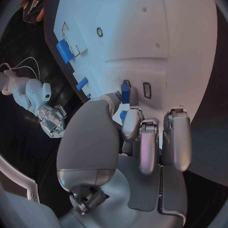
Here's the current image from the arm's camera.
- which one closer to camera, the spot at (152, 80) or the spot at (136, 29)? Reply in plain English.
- The spot at (136, 29) is the nearer one.
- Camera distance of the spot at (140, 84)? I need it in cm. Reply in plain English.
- Estimated at 10.9 cm.
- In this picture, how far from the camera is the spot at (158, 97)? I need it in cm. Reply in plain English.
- Around 10.1 cm.
